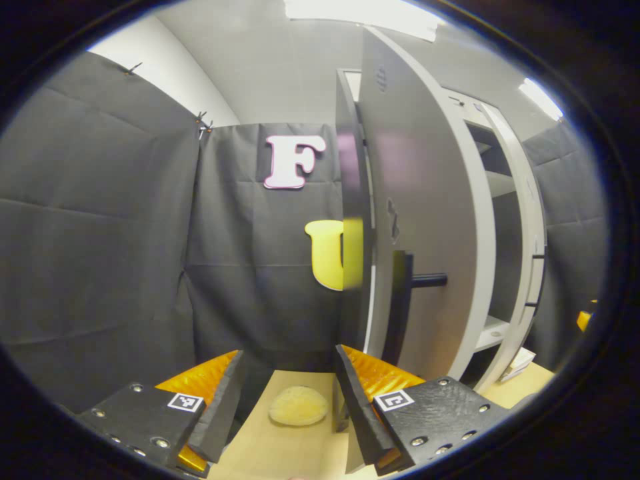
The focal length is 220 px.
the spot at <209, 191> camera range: 77.8cm.
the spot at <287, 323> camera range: 75.8cm.
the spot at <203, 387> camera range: 7.3cm.
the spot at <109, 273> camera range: 35.6cm.
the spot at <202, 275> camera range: 72.2cm.
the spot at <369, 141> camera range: 34.7cm.
